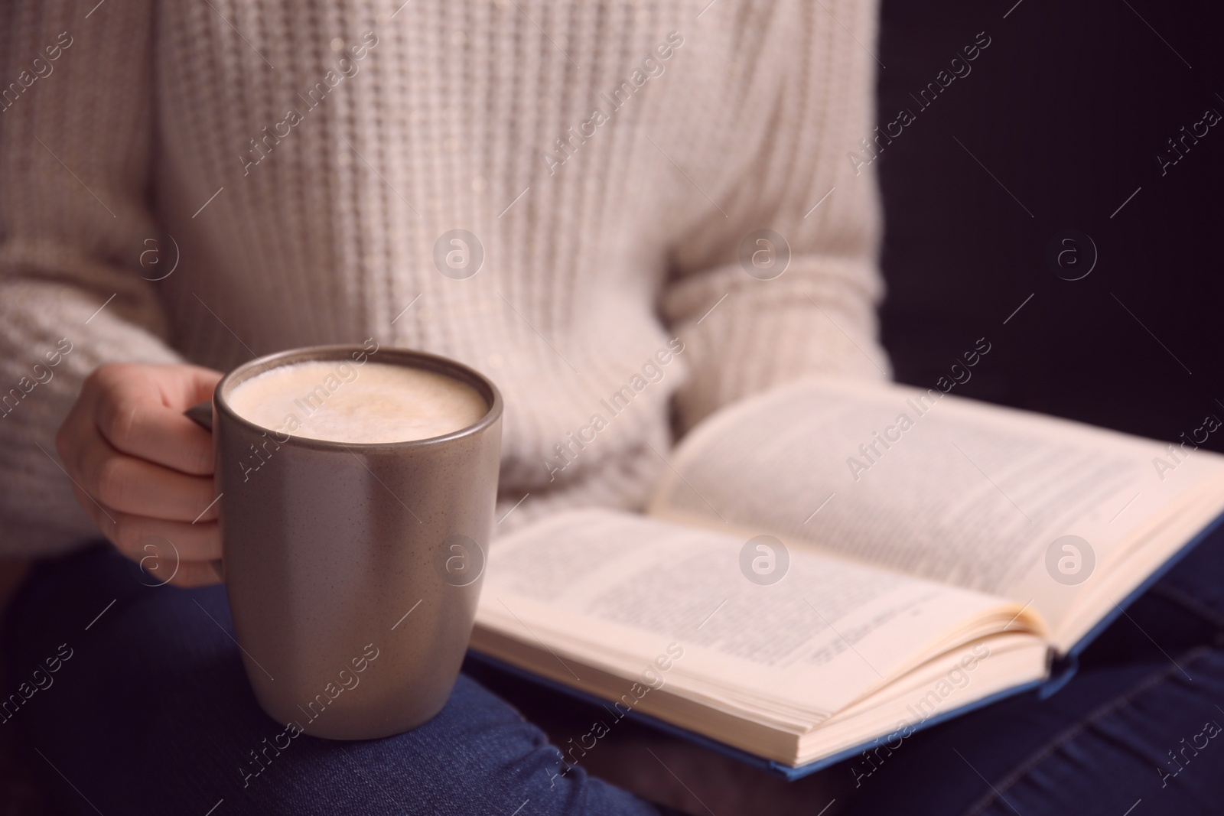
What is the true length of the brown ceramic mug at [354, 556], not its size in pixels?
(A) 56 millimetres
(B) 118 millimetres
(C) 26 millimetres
(B) 118 millimetres
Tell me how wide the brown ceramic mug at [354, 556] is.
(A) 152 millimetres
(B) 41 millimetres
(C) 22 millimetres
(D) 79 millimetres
(D) 79 millimetres
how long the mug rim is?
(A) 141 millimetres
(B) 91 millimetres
(B) 91 millimetres
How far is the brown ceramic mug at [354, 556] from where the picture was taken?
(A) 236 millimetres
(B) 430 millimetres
(B) 430 millimetres
